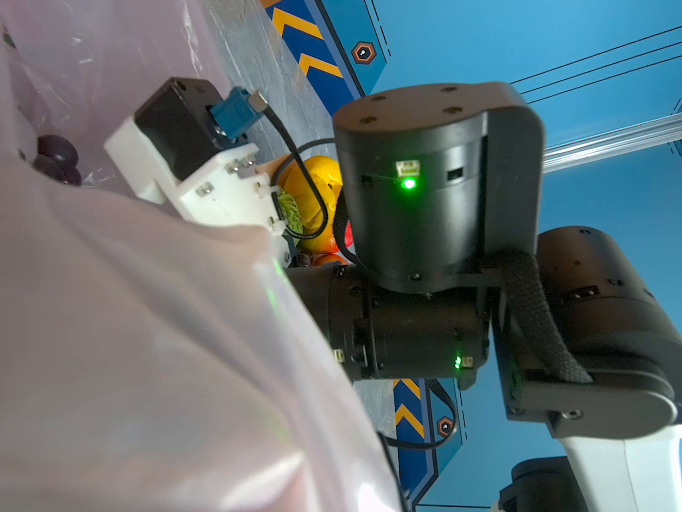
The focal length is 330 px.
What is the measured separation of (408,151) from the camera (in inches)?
3.95

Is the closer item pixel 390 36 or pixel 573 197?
pixel 390 36

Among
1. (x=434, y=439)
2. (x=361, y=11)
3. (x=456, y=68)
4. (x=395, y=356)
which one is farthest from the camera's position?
(x=434, y=439)

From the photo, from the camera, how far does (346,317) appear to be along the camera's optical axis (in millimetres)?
154

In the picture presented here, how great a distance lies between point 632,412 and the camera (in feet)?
0.368

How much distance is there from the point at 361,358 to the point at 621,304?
109mm

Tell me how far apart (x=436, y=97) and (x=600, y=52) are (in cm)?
76.6

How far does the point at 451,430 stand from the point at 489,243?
72.6 centimetres

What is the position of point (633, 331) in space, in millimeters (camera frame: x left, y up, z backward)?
(-106, -25, -110)

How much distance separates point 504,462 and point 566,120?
0.770 meters

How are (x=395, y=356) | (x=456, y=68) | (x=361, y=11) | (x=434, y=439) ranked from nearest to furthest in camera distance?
(x=395, y=356)
(x=361, y=11)
(x=456, y=68)
(x=434, y=439)

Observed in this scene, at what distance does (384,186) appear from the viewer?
0.110m

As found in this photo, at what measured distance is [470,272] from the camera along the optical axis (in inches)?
4.97

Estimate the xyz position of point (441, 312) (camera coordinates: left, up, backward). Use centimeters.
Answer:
(-4.5, -2.3, -14.5)

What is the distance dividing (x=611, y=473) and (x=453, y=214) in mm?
170

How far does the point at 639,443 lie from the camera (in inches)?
5.75

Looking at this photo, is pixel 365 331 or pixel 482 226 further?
pixel 365 331

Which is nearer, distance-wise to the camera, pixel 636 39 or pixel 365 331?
pixel 365 331

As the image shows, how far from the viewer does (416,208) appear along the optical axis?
0.110m

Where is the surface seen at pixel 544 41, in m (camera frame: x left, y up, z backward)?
(-0.389, 0.379, -0.605)

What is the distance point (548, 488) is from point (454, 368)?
0.741ft

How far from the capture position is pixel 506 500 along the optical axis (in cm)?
30.5

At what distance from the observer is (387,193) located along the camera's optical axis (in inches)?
4.36
